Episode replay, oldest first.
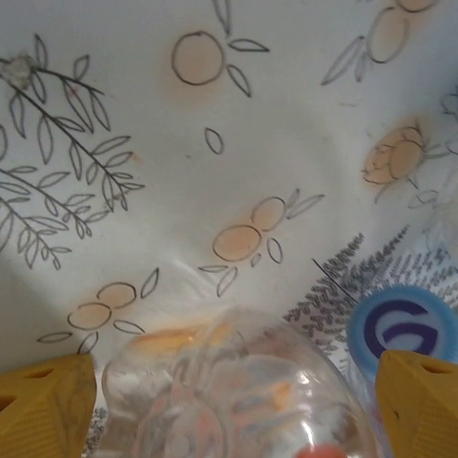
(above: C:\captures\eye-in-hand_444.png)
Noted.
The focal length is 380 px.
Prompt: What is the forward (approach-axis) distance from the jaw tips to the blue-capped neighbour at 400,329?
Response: 1.6 centimetres

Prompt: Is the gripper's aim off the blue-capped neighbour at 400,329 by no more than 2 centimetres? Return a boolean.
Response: false

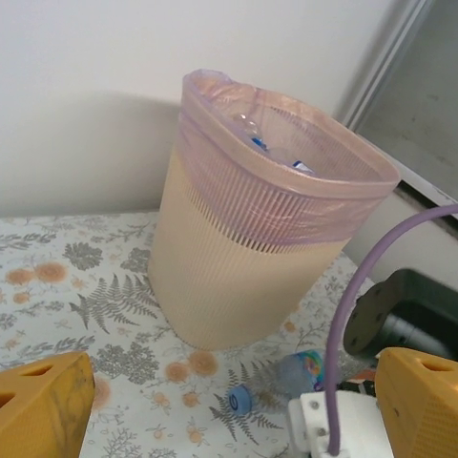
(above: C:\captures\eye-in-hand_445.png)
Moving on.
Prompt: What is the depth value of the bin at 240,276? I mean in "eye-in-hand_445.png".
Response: 43.5 centimetres

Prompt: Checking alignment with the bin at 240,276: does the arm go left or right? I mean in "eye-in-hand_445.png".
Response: right

